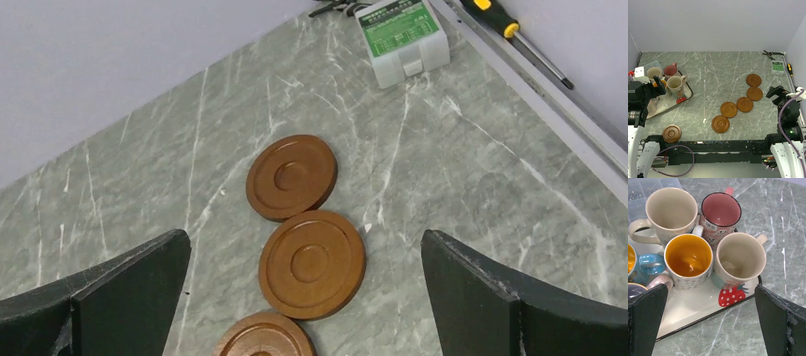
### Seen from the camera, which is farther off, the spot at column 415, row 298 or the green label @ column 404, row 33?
The green label @ column 404, row 33 sits farther back.

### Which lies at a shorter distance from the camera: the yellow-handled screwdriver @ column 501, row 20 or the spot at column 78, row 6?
The yellow-handled screwdriver @ column 501, row 20.

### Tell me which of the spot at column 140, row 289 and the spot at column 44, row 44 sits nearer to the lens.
It's the spot at column 140, row 289.

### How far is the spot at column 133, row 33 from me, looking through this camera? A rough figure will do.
That's 0.59 meters.

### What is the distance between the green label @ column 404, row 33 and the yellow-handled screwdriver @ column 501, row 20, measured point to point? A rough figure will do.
I'd say 0.11 meters.

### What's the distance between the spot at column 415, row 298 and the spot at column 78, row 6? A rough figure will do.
Around 0.56 meters.

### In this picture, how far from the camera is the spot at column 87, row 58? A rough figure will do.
It's 0.60 meters away.

